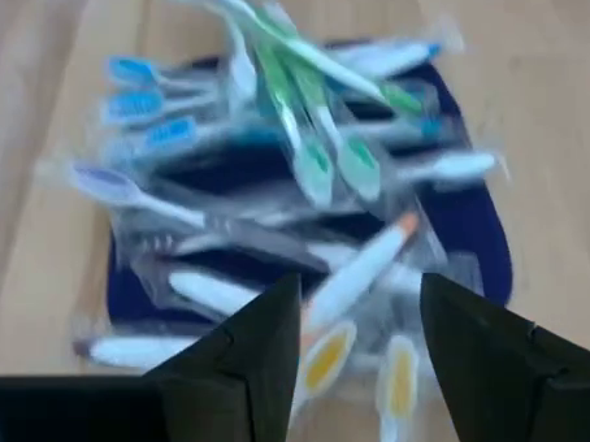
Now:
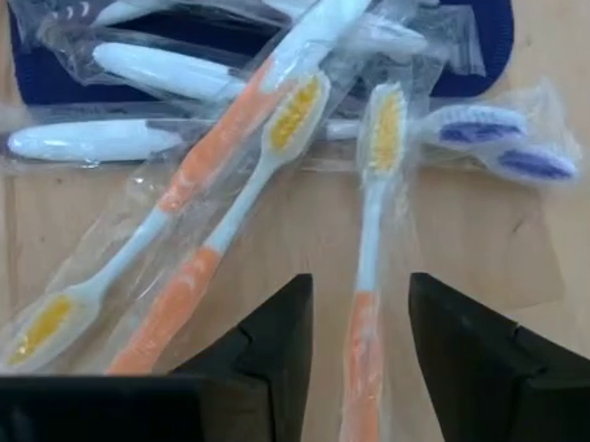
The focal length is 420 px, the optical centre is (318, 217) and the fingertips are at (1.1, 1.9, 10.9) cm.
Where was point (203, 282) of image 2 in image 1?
out of view
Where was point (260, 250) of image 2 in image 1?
out of view
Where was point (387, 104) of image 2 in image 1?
[403, 360]
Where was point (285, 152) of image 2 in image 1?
[316, 390]
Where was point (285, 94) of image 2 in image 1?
[320, 337]
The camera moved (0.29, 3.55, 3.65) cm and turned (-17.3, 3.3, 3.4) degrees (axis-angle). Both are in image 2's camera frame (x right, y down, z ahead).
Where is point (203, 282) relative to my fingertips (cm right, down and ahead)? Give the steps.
Match in image 1: out of view, so can't triangulate
Depth ≈ 13.7 cm
Right of the camera = (x − centre x) × depth ÷ focal length = (203 − 318) × 13.7 ÷ 420 = -3.8 cm
Down from the camera = (y − centre y) × depth ÷ focal length = (282 − 217) × 13.7 ÷ 420 = 2.1 cm
From the fingertips = (right, down, depth) − fingertips = (-3.8, 2.1, 13.7) − (1.1, 1.9, 10.9) = (-4.9, 0.2, 2.8) cm
Between the fingers? no
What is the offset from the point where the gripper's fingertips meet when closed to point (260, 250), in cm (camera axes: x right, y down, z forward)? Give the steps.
Match in image 1: out of view, so can't triangulate
Depth ≈ 14.6 cm
Right of the camera = (x − centre x) × depth ÷ focal length = (260 − 318) × 14.6 ÷ 420 = -2.0 cm
Down from the camera = (y − centre y) × depth ÷ focal length = (250 − 217) × 14.6 ÷ 420 = 1.1 cm
From the fingertips = (right, down, depth) − fingertips = (-2.0, 1.1, 14.6) − (1.1, 1.9, 10.9) = (-3.1, -0.8, 3.7) cm
Between the fingers? no
